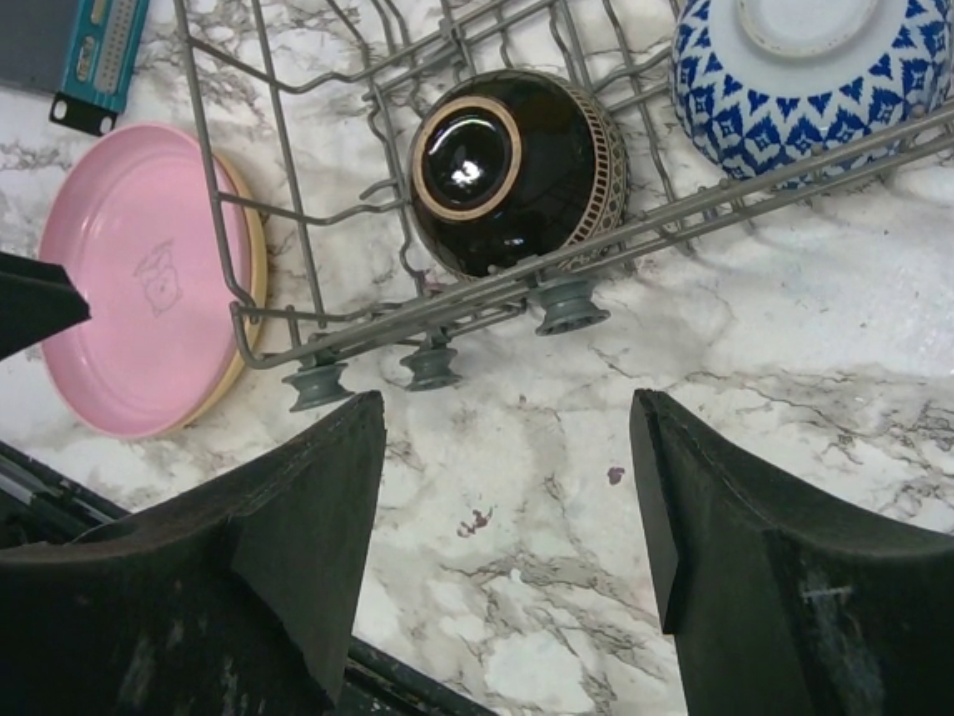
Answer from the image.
Robot, how far forward along the gripper's pointing direction is the blue-white bowl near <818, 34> from your fingertips, in metres? Approximately 0.147 m.
so is the blue-white bowl left of the tool tip or what
Write 1 for yes and 0 for no. 0
By how much, and which way, is the pink plate near <129, 225> off to the side of the gripper, in metres? Left: 0.273 m.
left or right of the gripper, the tan plate near <258, 253>? Left.
